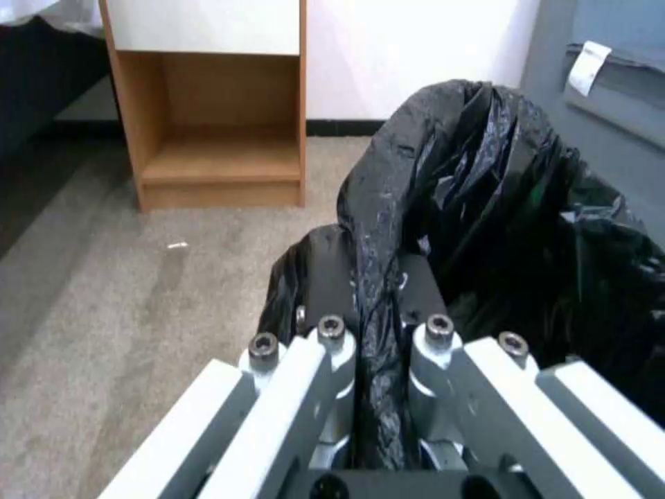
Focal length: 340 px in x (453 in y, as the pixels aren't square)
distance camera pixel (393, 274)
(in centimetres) Its depth is about 10.6 cm.
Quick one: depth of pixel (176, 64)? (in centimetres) Somewhere near 98.2 cm.
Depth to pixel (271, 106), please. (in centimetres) Maybe 107.1 cm.
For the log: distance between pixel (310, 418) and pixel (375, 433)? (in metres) Looks like 0.022 m.
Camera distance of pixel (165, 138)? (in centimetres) About 96.1 cm from the camera.
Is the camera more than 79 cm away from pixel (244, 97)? yes
